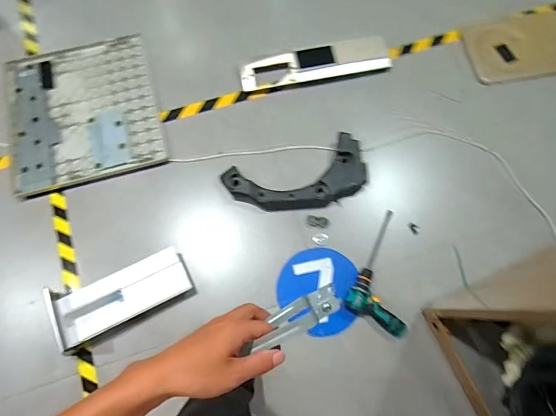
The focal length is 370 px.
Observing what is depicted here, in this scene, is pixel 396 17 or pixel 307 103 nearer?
pixel 307 103

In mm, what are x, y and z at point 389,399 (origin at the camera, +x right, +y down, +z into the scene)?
(339, 586, 1130)

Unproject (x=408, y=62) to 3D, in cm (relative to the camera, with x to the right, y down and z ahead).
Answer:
(51.4, -57.4, 146.0)

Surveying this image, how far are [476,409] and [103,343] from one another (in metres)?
1.16

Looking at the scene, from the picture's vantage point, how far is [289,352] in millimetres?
1201

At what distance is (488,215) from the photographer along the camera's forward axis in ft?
4.49

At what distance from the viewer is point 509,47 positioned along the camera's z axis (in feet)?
4.78

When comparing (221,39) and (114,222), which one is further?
(221,39)

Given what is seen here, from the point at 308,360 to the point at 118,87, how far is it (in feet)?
4.00

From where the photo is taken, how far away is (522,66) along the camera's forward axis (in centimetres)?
145.7

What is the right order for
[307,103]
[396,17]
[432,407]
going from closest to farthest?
[432,407] → [307,103] → [396,17]

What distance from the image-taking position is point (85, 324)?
115.8 cm

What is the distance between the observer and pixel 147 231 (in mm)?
1297

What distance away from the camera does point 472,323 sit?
3.827 ft

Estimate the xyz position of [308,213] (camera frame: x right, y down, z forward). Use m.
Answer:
(0.107, 0.018, 1.302)

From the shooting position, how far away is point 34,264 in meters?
1.31

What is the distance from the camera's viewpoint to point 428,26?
6.204 ft

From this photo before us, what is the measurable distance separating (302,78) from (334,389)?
1.10 metres

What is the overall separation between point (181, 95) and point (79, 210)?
559 mm

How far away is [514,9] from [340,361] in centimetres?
168.2

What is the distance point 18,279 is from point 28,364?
1.039 ft

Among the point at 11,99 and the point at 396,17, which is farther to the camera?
the point at 396,17

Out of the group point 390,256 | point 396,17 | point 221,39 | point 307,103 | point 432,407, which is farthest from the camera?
point 396,17
